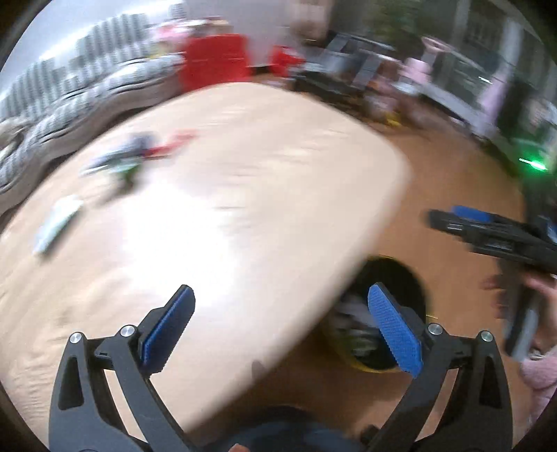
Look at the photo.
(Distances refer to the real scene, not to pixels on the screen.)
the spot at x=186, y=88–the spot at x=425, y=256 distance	49.7 inches
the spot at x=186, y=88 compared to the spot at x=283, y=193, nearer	the spot at x=283, y=193
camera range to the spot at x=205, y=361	5.5 inches
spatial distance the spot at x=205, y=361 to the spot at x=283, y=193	7.6 inches
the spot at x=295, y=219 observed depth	8.9 inches
